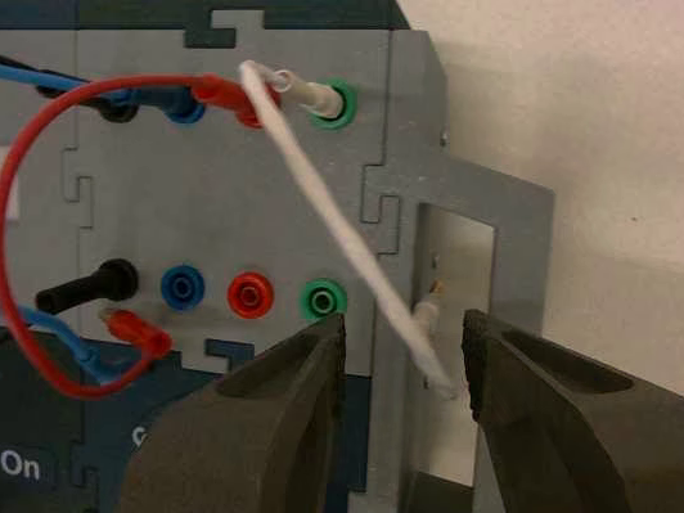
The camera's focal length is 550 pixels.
What distance separates point (367, 187) from the camera in centimetres? Just the number.
Answer: 15.3
Tell me the distance from the viewpoint to the upper-middle green-ringed socket at (333, 103). I need it in centimetres. Just the number.
Answer: 14.4
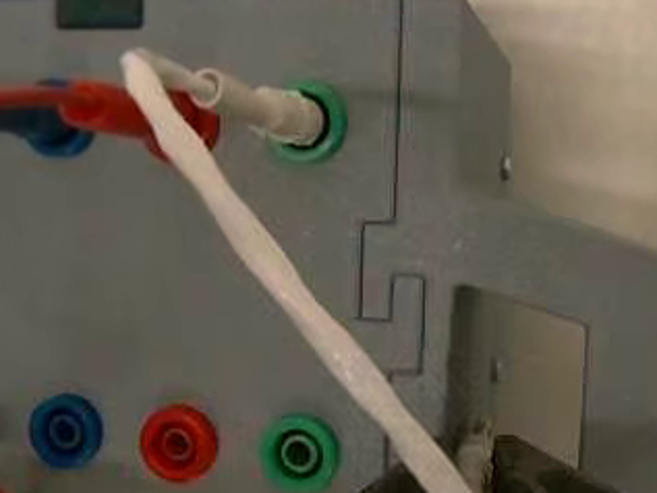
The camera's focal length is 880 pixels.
What distance separates the grey handle at (633, 317) from the camera in centimetres? Just the number.
Answer: 13.5
Tell me the distance from the viewpoint to the red socket at (179, 446). I need it in centimetres. Just the number.
Answer: 15.9
